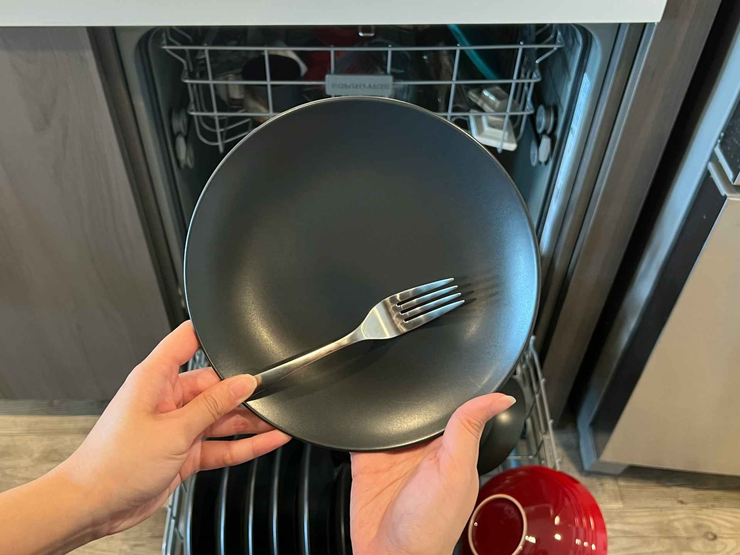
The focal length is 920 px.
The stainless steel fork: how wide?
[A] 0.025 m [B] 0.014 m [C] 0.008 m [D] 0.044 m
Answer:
A
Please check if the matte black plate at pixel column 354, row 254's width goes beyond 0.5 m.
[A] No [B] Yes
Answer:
A
